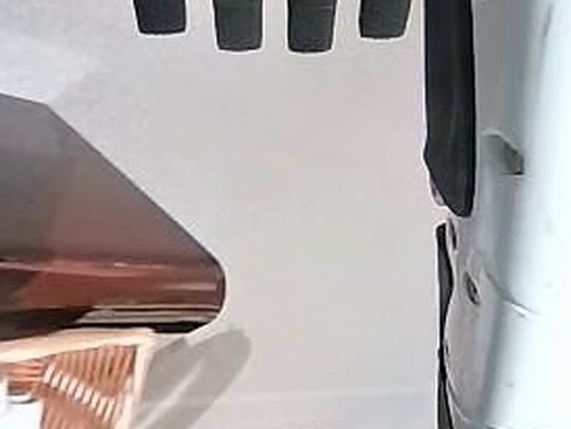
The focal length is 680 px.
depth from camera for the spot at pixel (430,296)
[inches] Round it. 59 in
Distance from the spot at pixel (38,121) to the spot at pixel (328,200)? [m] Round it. 0.59 m
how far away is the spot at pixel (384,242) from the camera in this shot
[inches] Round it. 51 in
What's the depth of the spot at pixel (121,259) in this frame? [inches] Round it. 18 in
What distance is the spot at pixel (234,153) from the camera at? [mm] 967 mm
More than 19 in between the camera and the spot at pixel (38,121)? Yes
